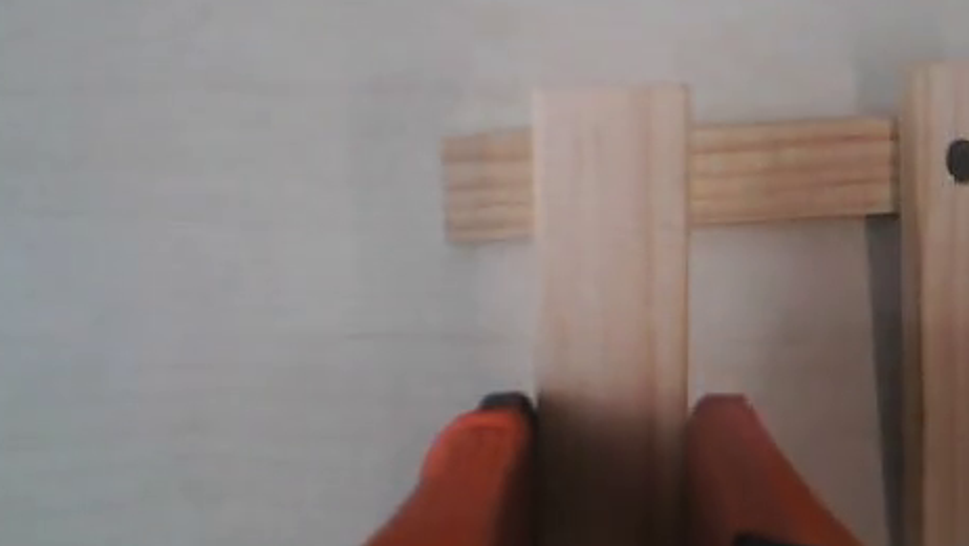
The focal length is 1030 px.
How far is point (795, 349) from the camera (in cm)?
18.5
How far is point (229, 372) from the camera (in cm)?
16.1
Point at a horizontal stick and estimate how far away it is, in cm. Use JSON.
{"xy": [814, 169], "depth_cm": 18.3}
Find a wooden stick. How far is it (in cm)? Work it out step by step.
Location: (611, 148)
Endpoints: (540, 416), (684, 416)
Size in the image = 684 - 540 = 144 px
Actual size ≈ 1.5 cm
Distance = focal length * actual size / size in the image = 1030 * 1.5 / 144 = 10.7 cm
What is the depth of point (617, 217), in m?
0.11
